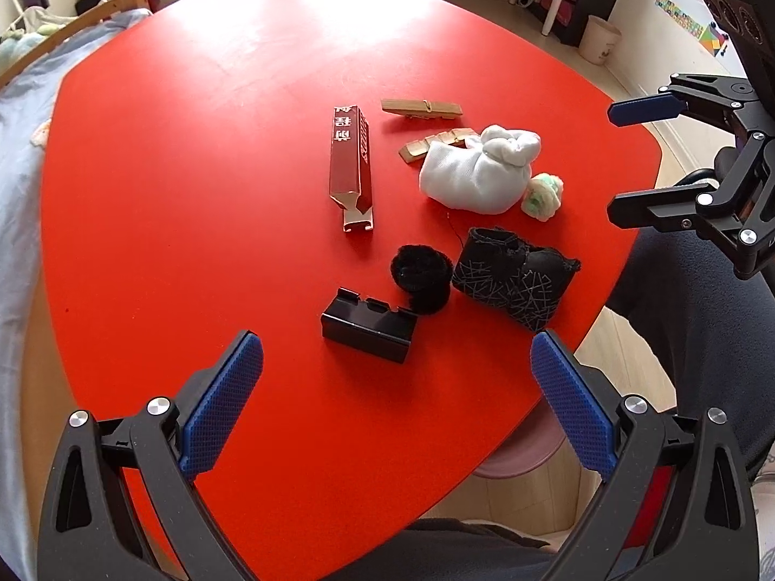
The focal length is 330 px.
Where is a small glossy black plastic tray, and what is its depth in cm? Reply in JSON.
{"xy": [368, 324], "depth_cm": 13.8}
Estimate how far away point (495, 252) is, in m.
0.135
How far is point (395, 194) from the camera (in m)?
0.193
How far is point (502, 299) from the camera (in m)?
0.146
